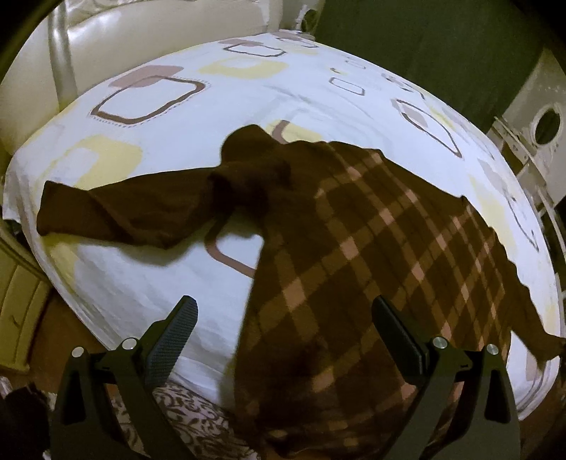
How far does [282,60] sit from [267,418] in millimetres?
841

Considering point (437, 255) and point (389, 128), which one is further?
point (389, 128)

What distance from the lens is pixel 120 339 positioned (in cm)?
14.0

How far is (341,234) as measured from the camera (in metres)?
0.203

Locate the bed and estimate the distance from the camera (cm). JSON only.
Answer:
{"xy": [248, 92], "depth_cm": 36.0}

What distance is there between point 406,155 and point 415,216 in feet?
0.545

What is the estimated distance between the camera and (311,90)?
0.415 meters

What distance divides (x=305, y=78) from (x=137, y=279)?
58.6 centimetres

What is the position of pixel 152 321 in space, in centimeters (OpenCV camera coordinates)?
(-10.7, 6.9, 14.2)

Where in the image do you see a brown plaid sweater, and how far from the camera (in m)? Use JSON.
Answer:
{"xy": [371, 255], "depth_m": 0.196}

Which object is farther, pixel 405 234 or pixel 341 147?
pixel 341 147

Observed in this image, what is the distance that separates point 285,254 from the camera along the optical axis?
0.600 ft

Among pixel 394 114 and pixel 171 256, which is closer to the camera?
pixel 171 256

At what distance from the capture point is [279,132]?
294 mm

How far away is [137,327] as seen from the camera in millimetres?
140

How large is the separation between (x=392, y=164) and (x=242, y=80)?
14.66 inches

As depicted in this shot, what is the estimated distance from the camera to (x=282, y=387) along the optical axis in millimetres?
128

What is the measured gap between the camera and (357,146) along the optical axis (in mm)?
297

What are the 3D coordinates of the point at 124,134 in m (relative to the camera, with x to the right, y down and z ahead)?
(-0.249, -0.157, 0.241)
